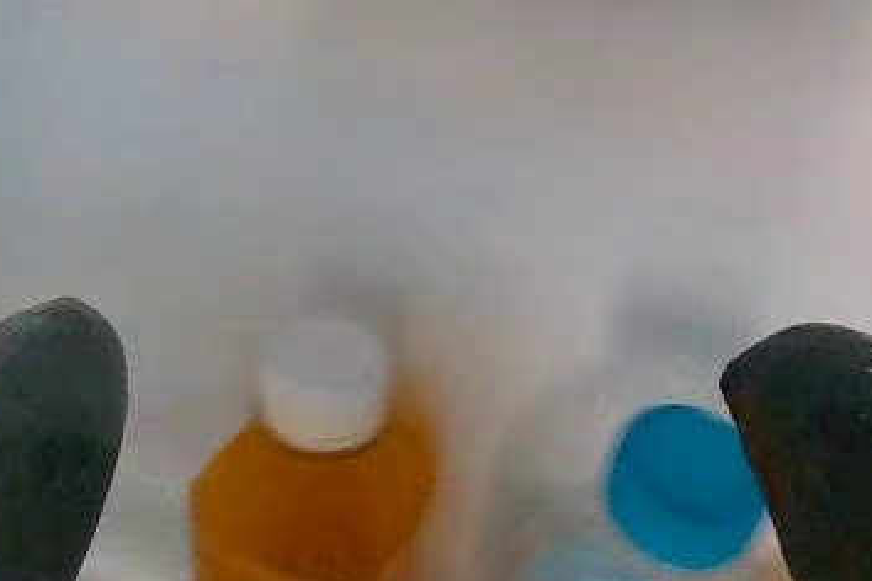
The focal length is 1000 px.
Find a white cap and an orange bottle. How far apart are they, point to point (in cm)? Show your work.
White cap: pixel (326, 365), depth ≈ 22.3 cm
Orange bottle: pixel (311, 505), depth ≈ 23.6 cm
Offset across the image ≈ 3.4 cm
Depth offset = 23.6 − 22.3 = 1.3 cm
Total distance = √(offset across the image² + depth offset²) = √(3.4² + 1.3²) = 3.6 cm
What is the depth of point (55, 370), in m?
0.08
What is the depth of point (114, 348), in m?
0.10
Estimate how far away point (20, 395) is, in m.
0.08
